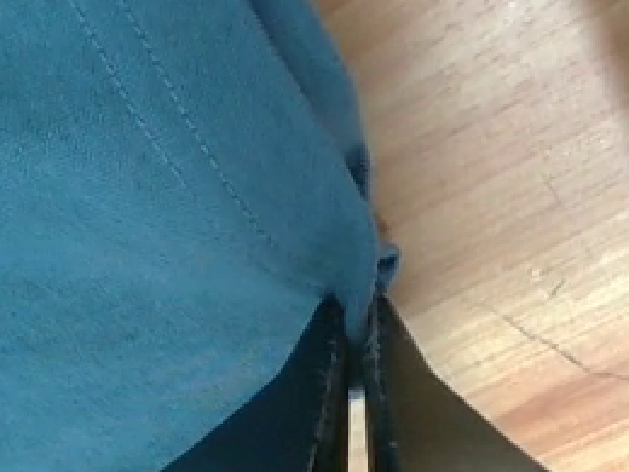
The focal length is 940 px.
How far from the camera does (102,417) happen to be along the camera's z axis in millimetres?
169

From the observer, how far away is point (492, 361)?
158 mm

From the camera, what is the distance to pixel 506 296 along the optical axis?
0.15 m

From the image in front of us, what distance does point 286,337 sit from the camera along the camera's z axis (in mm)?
157

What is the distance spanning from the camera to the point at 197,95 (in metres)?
0.13

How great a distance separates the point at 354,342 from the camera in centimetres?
14.6

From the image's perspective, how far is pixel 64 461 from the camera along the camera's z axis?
0.18 m

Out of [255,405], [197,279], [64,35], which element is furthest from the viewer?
[197,279]

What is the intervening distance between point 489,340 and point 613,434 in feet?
0.10

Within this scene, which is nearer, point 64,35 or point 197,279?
point 64,35

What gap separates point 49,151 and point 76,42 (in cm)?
1.7

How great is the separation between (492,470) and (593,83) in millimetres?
72

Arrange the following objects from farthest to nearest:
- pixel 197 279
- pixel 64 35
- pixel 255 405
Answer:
pixel 197 279, pixel 64 35, pixel 255 405

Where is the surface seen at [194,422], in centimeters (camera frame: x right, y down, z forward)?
(-2.1, 3.3, 16.9)

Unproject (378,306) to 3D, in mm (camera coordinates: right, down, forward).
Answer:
(10, 11, 146)

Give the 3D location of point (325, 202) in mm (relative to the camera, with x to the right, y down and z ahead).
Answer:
(2, -5, 142)

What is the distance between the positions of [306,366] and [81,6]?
0.06 metres

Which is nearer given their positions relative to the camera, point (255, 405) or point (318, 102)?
point (255, 405)

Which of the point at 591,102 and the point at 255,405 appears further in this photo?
the point at 591,102

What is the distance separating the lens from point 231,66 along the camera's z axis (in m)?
0.13

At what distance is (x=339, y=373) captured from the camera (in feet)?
0.38

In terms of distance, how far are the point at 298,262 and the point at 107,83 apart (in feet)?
0.13
